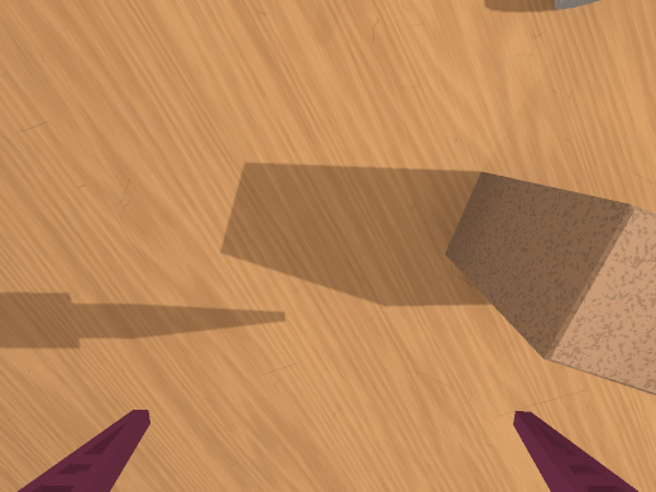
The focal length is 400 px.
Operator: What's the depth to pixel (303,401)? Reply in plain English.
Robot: 194 mm.
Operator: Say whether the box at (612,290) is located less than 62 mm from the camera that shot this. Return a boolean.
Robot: False
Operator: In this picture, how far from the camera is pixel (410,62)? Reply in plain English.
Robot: Looks like 156 mm.
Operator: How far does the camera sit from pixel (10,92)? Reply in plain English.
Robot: The camera is 162 mm from pixel (10,92).
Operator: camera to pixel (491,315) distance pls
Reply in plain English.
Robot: Roughly 181 mm.
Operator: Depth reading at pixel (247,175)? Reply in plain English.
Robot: Roughly 168 mm.
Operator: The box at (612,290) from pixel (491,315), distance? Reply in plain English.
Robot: Around 101 mm.
